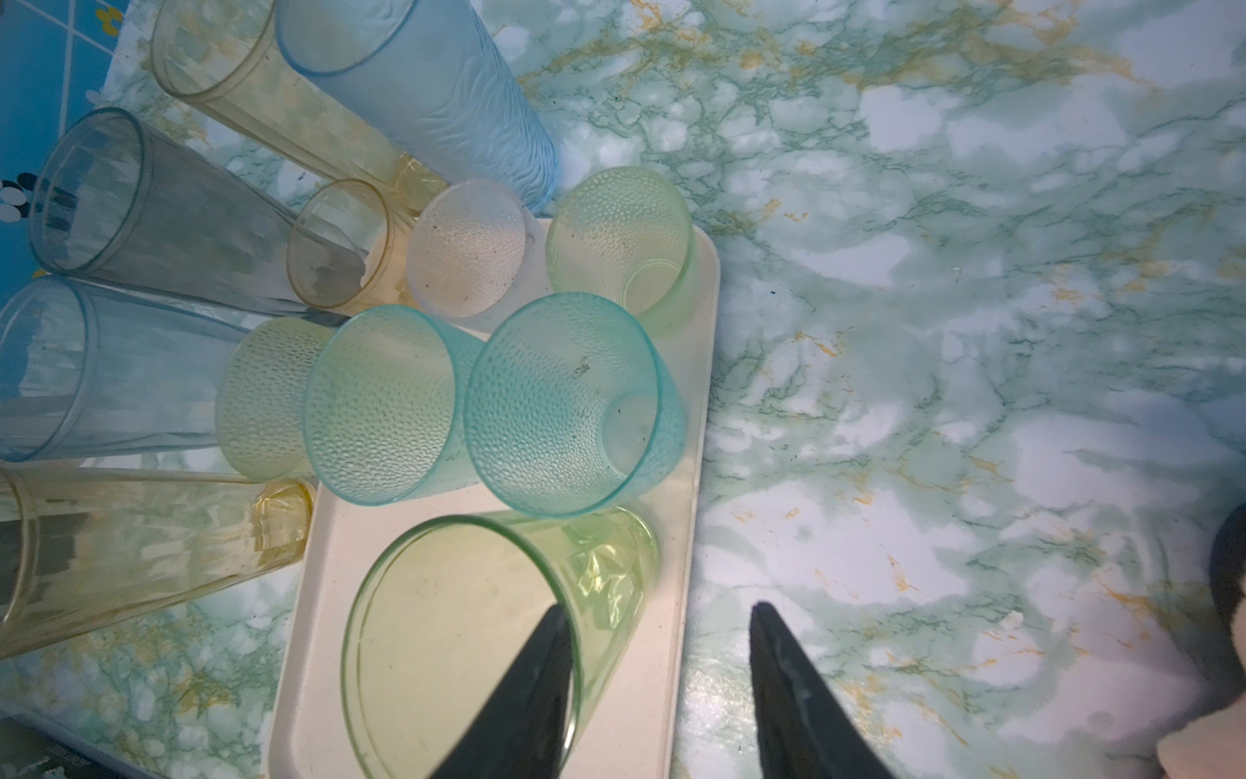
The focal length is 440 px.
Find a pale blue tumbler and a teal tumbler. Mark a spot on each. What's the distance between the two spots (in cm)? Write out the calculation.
Pale blue tumbler: pixel (409, 63), depth ≈ 18.9 cm
Teal tumbler: pixel (387, 380), depth ≈ 18.5 cm
Difference across the image ≈ 12.9 cm
Depth difference = 18.9 - 18.5 = 0.4 cm
Straight-line distance = sqrt(difference across the image^2 + depth difference^2) = sqrt(12.9^2 + 0.4^2) = 12.9 cm
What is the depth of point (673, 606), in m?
0.250
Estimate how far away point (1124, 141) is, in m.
0.234
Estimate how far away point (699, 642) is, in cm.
24.7
